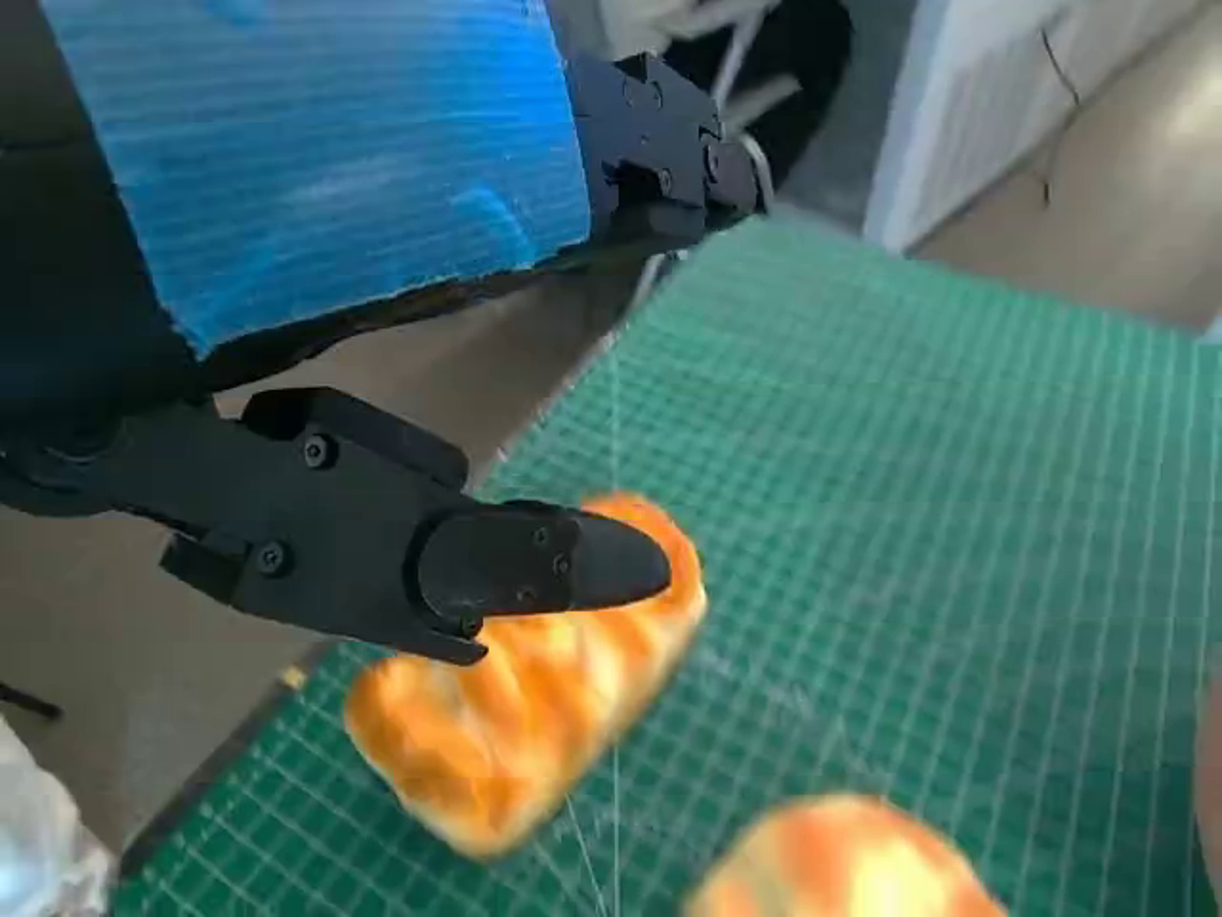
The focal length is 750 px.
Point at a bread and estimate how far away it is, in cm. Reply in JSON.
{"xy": [482, 746], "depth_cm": 19.7}
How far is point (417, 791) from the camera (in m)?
0.194
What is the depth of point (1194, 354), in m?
0.354
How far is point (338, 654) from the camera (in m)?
0.250
